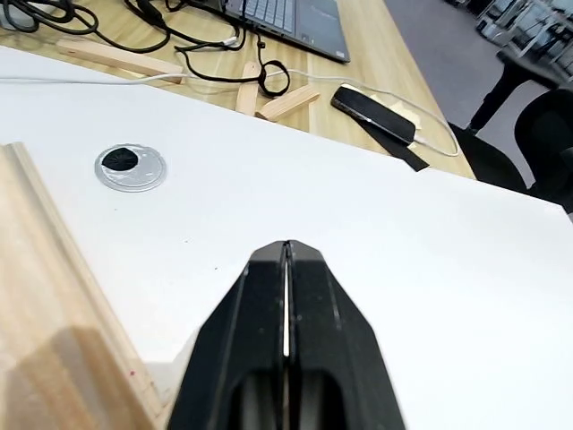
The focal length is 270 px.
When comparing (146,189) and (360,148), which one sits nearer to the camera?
(146,189)

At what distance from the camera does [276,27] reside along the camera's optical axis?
0.478m

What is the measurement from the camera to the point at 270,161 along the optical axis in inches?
11.82

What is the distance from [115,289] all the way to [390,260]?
0.242 metres

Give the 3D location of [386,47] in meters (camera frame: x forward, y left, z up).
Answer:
(0.617, -0.226, 0.418)

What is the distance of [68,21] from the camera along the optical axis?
0.982ft

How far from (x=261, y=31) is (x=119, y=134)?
35.4 centimetres

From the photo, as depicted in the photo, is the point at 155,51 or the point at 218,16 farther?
the point at 218,16

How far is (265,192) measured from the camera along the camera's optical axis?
0.902 ft

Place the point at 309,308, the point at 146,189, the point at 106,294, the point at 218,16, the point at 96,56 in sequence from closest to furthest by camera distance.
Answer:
the point at 309,308, the point at 106,294, the point at 146,189, the point at 96,56, the point at 218,16

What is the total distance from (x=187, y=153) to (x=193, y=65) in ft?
0.565

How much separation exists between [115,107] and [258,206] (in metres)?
0.176

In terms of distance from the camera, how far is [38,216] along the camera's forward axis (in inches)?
7.71

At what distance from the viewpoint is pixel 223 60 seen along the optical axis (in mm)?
393

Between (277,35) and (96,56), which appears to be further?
(277,35)

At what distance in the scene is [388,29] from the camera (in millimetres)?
696

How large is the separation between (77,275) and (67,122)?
157 mm

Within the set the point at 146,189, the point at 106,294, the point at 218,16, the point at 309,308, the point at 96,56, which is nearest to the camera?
the point at 309,308

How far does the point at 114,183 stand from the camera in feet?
0.755

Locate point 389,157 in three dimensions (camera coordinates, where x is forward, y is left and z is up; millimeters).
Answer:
(380, -143, 104)

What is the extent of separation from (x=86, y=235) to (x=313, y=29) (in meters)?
0.548

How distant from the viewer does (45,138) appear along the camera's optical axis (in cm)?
23.1

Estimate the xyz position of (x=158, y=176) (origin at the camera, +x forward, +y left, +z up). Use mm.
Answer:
(247, 116, 50)
